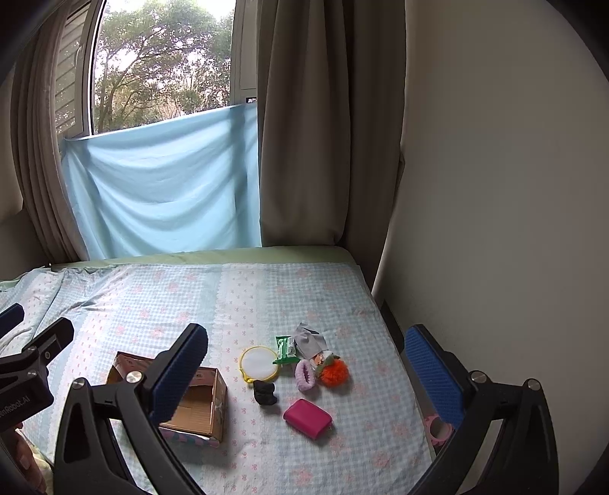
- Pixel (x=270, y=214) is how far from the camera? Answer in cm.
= 97.4
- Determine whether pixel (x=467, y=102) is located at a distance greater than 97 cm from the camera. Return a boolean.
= False
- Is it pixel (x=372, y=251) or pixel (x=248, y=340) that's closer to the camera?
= pixel (x=248, y=340)
